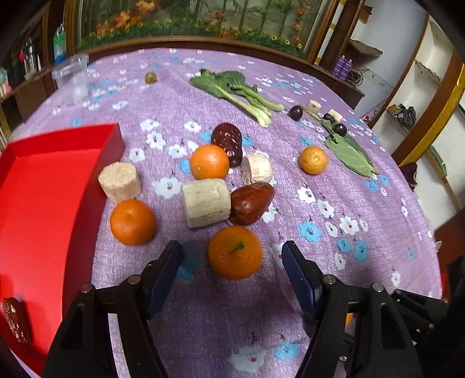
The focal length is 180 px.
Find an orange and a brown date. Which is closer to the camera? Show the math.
Orange: pixel (234, 248), depth ≈ 10.2 cm
Brown date: pixel (250, 201), depth ≈ 12.8 cm
Depths: 10.2 < 12.8
Closer to the camera: orange
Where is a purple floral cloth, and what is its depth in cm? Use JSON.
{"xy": [364, 230], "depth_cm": 17.0}
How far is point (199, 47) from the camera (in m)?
0.84
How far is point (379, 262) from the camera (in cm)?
14.9
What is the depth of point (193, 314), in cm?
9.8
